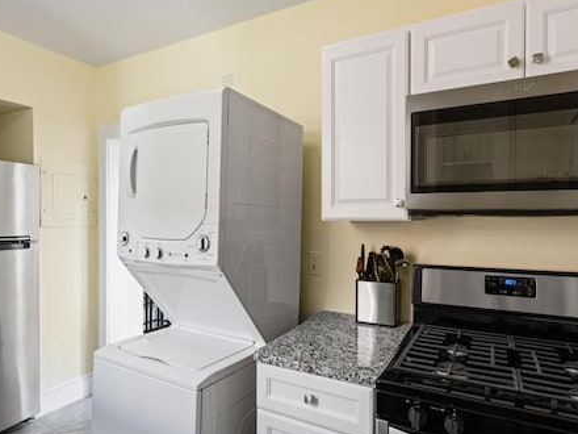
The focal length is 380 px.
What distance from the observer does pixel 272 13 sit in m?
2.28

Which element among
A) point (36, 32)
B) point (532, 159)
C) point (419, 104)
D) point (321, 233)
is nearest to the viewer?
point (532, 159)

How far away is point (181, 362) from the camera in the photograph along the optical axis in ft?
5.00

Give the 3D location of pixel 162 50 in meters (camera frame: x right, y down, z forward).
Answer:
(-0.90, -1.19, 2.81)

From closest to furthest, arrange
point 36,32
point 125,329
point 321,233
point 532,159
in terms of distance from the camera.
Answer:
point 532,159 → point 321,233 → point 36,32 → point 125,329

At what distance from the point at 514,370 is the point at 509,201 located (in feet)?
1.80

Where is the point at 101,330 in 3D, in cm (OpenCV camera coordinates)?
(-147, 91, 308)

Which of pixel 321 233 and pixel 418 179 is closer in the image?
pixel 418 179

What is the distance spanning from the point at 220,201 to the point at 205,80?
4.68 ft

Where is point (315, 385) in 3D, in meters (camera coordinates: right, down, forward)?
(0.10, 0.59, 1.28)

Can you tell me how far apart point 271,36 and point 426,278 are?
5.45ft

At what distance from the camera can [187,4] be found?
2235 mm

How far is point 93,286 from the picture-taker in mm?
3161

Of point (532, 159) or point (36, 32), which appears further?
point (36, 32)

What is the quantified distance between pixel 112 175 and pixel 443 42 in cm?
263

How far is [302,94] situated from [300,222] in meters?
0.74

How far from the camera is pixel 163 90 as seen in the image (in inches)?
110

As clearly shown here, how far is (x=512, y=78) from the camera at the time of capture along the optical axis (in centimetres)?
128

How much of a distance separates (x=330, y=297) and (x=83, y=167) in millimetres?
2297

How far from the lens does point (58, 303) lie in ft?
9.66

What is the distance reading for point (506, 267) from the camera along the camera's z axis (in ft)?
5.19

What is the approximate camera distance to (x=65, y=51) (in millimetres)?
2936

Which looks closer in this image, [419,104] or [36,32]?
[419,104]
